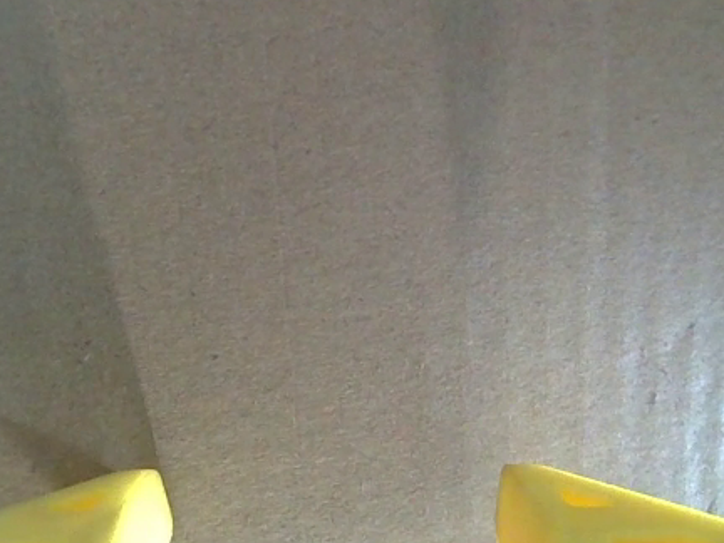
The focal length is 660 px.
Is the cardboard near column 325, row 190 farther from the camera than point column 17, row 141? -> Yep.
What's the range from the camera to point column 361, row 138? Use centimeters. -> 14.9 cm.
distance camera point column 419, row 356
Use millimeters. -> 165 mm.
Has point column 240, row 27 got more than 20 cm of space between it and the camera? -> Nope.
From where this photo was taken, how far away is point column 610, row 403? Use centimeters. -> 18.7 cm.
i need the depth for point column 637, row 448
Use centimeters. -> 19.3 cm.
